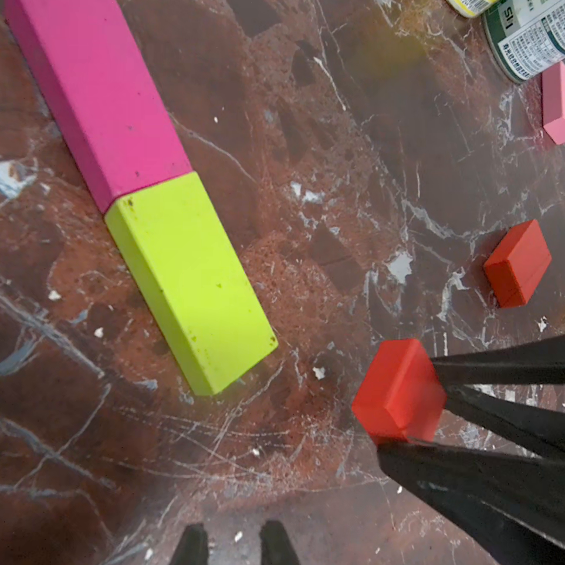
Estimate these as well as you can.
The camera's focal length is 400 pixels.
Estimate the lime green block at pixel column 177, row 251's real width, not how big it looks in the image. Roughly is fine. around 0.03 meters
how long is the thing, the lime green block at pixel column 177, row 251
Roughly is fine. around 0.06 meters
